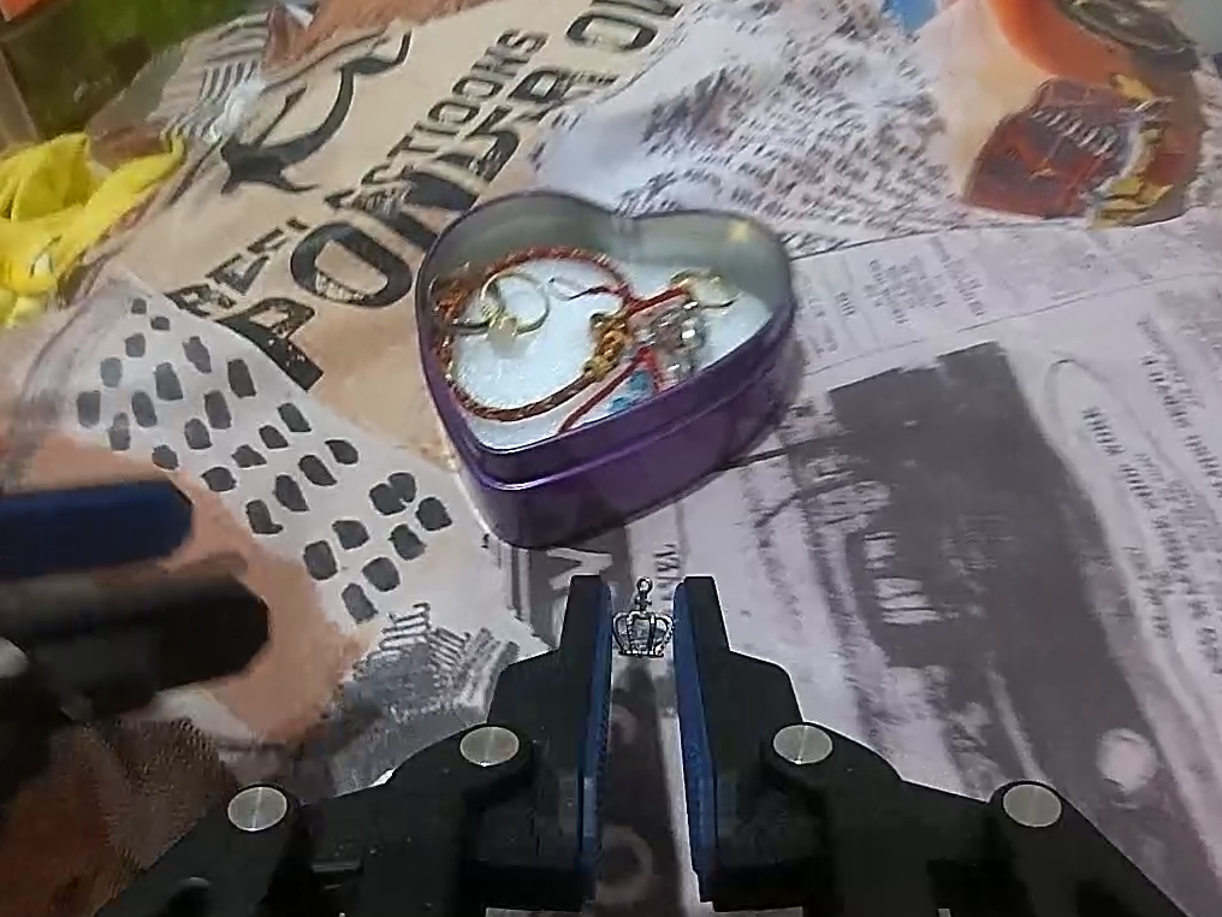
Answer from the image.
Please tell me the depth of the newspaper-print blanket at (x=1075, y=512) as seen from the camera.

155 mm

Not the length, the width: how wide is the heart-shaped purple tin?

90 mm

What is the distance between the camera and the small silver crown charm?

152 mm

